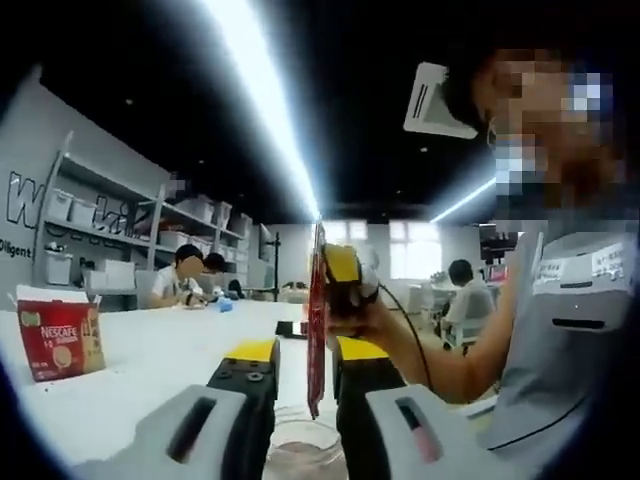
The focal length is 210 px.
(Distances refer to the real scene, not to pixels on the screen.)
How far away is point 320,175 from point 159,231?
2.76 meters

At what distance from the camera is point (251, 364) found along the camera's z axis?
0.08m

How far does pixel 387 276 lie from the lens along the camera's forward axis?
4917 mm

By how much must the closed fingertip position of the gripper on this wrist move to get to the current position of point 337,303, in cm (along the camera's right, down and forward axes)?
(3.1, 2.4, 12.6)

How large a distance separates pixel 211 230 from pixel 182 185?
1.02 m

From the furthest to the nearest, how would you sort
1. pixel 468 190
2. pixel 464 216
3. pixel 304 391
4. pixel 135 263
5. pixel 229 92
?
1. pixel 464 216
2. pixel 468 190
3. pixel 135 263
4. pixel 229 92
5. pixel 304 391

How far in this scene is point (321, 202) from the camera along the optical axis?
15.090 feet

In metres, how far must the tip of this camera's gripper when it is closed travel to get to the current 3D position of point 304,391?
0.40

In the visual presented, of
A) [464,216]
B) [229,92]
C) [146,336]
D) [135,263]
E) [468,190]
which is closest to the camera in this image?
[146,336]

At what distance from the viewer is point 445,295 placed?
3305 millimetres

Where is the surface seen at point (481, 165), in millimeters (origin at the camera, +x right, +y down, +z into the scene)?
(2796, -1281, 2523)

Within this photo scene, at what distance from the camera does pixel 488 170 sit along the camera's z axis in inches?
102.40

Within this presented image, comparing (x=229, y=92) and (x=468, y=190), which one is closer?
(x=229, y=92)

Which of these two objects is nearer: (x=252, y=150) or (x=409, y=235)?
(x=252, y=150)

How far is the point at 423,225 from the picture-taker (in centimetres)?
504.6

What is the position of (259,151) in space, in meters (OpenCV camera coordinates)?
(-0.772, -1.292, 2.752)

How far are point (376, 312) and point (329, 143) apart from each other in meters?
2.75

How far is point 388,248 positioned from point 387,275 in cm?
67.4

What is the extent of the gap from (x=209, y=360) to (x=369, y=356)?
621mm

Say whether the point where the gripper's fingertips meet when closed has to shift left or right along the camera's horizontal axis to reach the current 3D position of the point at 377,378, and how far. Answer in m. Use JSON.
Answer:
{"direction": "right", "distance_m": 0.027}

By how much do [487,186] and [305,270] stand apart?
4.44 meters

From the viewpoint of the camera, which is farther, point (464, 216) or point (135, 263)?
point (464, 216)

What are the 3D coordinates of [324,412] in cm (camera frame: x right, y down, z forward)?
(2.1, 33.2, 31.4)

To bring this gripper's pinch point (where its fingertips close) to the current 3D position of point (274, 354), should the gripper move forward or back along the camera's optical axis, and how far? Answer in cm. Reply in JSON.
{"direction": "back", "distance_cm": 3.4}

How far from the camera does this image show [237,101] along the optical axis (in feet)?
5.81

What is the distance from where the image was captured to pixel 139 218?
2.19 m

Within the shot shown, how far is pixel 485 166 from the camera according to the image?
2.52 meters
